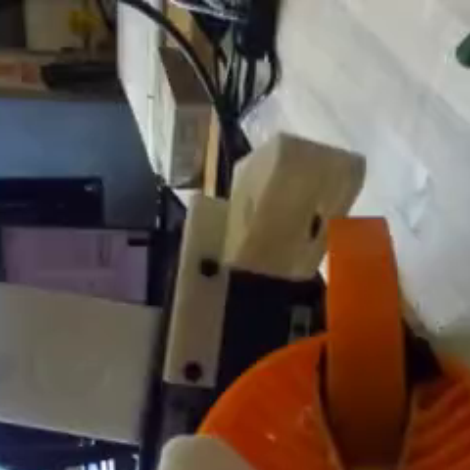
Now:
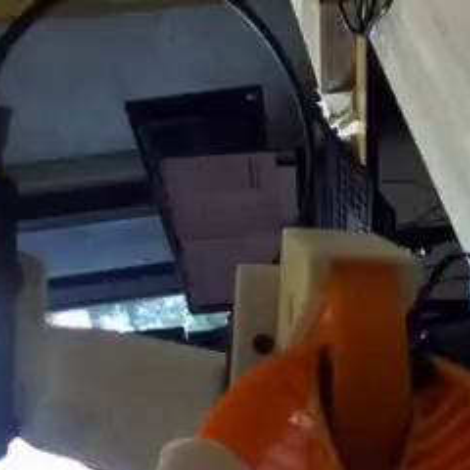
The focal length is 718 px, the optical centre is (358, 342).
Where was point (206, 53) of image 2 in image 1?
[38, 147]
